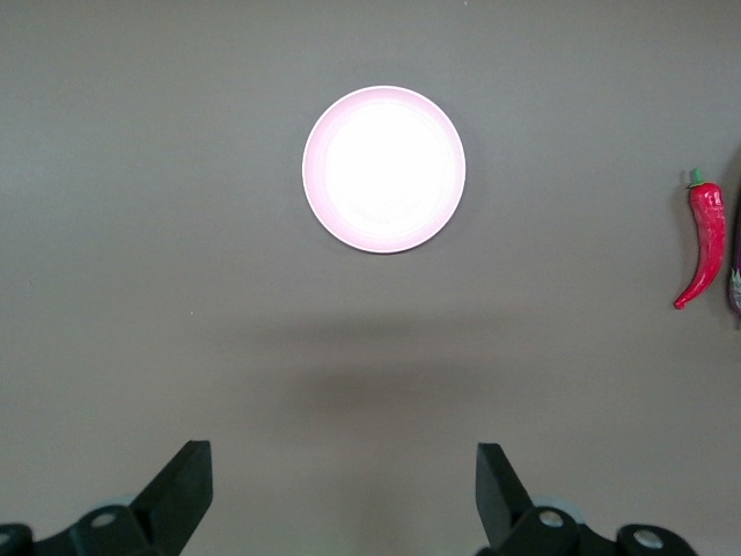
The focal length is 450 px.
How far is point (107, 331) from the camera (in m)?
0.602
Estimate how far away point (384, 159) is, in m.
0.553
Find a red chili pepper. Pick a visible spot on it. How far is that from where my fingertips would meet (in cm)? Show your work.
Where the fingertips would meet: at (345, 452), depth ≈ 16.4 cm
Red chili pepper: at (706, 197), depth ≈ 54.2 cm
Forward = object depth − fingertip depth = 54.2 − 16.4 = 37.8 cm
Right of the fingertips ≈ 41.6 cm
Down from the fingertips ≈ -16.7 cm
Total distance = √(forward² + right² + down²) = √(37.8² + 41.6² + (-16.7)²) = 58.6 cm
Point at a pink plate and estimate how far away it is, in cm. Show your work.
Location: (384, 161)
Edge pixels: (384, 86), (384, 251)
Size in the image = 251 − 86 = 165 px
Real size ≈ 19.6 cm
Depth = focal length × real size ÷ size in the image = 450 × 19.6 ÷ 165 = 53.5 cm
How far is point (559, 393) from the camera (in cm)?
60.3
